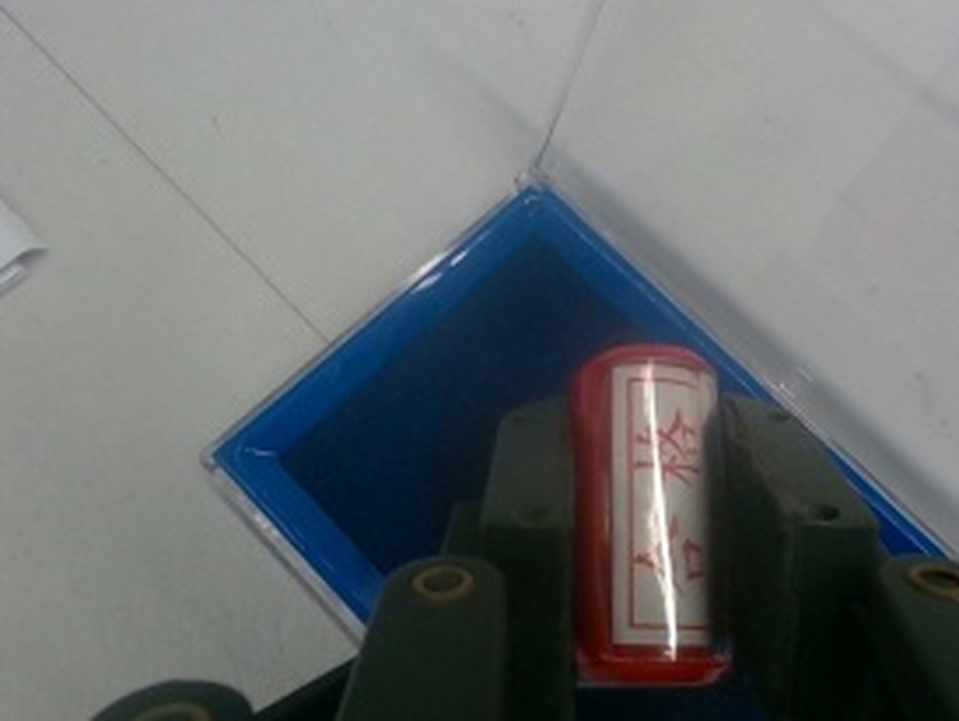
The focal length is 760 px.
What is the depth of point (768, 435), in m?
0.09
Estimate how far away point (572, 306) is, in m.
0.15
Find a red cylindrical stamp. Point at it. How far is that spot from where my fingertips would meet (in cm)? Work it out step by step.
Where the fingertips would meet: at (636, 463), depth ≈ 11.2 cm
Red cylindrical stamp: at (645, 386), depth ≈ 9.2 cm
Ahead = object depth - fingertip depth = 9.2 - 11.2 = -2.0 cm
Right of the fingertips ≈ 0.0 cm
Down from the fingertips ≈ -1.0 cm
Total distance = √(ahead² + right² + down²) = √((-2.0)² + 0.0² + (-1.0)²) = 2.2 cm
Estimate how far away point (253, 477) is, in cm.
13.6
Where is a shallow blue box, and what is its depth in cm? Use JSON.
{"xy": [351, 463], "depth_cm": 13.9}
